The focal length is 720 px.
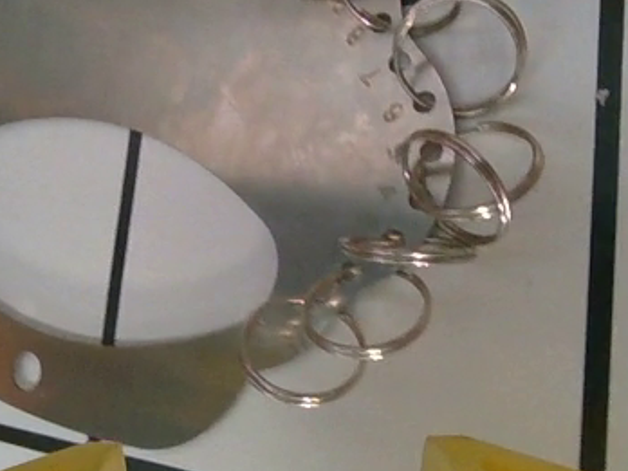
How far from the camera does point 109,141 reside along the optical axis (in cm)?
16.7

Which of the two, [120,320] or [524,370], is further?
[120,320]

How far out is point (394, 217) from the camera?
136 millimetres

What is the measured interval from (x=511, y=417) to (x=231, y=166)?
0.074 meters

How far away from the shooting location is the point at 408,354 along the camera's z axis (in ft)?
0.430

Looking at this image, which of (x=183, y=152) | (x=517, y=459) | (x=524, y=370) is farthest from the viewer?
(x=183, y=152)

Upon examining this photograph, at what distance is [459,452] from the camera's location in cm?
8.6

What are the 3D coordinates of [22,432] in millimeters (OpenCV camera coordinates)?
(-69, 47, 164)

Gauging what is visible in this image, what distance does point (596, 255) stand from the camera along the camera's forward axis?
0.397 ft

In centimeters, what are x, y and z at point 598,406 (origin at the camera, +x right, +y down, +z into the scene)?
(4.5, 2.7, 11.8)

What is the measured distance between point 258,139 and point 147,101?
0.032 m

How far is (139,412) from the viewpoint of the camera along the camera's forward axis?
15.1cm

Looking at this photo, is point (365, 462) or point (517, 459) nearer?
point (517, 459)

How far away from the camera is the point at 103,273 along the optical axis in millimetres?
162

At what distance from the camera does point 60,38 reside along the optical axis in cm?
17.8

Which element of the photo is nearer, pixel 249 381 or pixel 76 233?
pixel 249 381

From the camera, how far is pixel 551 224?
12.4 centimetres

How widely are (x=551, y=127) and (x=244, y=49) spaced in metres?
0.067

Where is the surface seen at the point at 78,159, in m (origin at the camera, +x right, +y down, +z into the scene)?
(-0.057, -0.018, 0.170)

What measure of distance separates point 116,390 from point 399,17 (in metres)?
0.098

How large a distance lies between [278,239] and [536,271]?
5.0 cm

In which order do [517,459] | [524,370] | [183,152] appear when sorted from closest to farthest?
[517,459]
[524,370]
[183,152]
